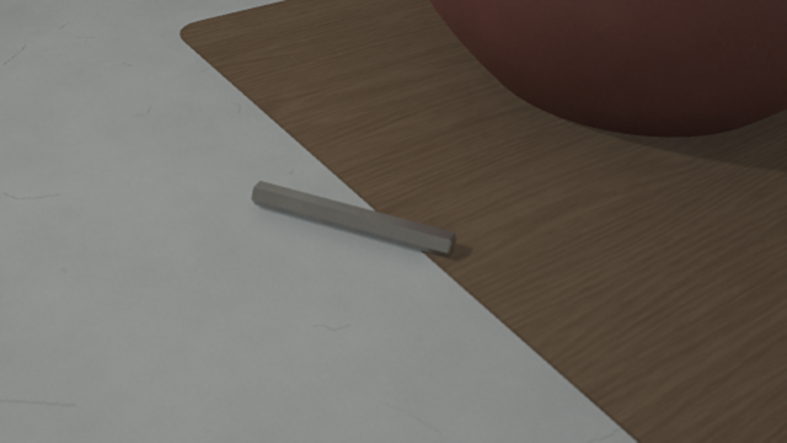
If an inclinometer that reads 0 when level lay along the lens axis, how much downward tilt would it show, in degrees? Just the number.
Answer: 37
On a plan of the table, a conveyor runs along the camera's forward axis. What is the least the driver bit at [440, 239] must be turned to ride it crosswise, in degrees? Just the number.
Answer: 22
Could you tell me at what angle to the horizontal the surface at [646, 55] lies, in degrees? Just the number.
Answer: 62
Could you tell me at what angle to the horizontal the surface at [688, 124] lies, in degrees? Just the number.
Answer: 47
